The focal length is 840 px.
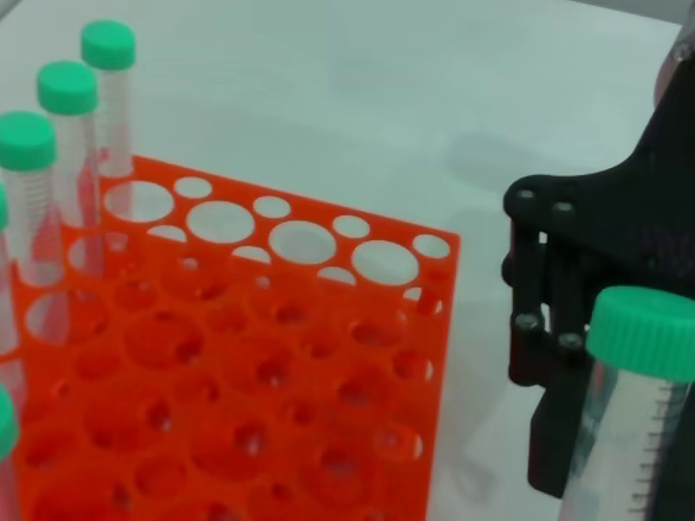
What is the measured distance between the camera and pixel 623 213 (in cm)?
23.0

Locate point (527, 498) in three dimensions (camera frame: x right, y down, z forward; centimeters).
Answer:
(7.4, 9.9, 35.3)

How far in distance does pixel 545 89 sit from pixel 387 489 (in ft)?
1.318

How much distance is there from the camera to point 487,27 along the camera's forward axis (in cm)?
66.7

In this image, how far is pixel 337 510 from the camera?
27.9cm

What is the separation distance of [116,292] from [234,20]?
0.331m

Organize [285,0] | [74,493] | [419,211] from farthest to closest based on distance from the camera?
[285,0] > [419,211] > [74,493]

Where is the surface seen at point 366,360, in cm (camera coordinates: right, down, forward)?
(0.7, 3.9, 33.2)

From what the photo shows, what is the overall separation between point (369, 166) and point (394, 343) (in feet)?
0.611

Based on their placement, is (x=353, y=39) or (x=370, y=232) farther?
(x=353, y=39)

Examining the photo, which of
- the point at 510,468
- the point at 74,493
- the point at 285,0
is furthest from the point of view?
the point at 285,0

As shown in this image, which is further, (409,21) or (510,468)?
(409,21)

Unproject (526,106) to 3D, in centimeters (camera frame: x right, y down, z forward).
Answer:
(12.2, -10.5, 58.8)

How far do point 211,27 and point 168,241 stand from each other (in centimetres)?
28.1

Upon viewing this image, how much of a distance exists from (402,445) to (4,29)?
16.02 inches

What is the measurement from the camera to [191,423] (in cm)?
29.5

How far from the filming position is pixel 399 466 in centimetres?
28.9

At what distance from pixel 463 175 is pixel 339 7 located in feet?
0.686

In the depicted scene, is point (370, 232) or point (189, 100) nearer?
point (370, 232)

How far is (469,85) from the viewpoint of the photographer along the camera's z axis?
596 millimetres

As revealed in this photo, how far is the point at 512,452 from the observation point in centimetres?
36.9

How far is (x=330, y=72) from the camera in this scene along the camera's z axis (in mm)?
579

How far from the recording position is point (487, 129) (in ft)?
1.829
